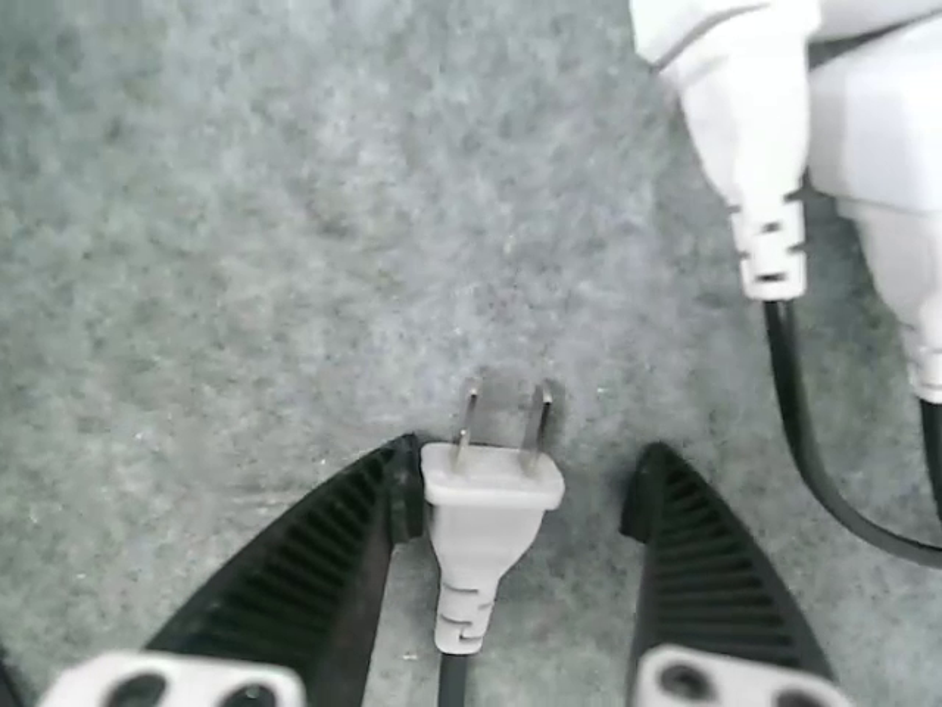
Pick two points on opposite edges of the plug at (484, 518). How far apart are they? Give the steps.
Actual span ≈ 2.1 cm
Edge pixels: (430, 523), (543, 513)
Span in the image = √((543 - 430)² + (523 - 513)²) = 113 px
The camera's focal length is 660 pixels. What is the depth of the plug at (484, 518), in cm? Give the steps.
Depth = focal length · actual span / span in the image = 660 · 2.1 / 113 = 12.3 cm
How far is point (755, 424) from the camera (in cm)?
13.7
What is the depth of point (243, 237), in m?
0.123
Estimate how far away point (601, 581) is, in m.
0.140
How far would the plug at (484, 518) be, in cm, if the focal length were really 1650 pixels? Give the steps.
Depth = focal length · actual span / span in the image = 1650 · 2.1 / 113 = 30.7 cm
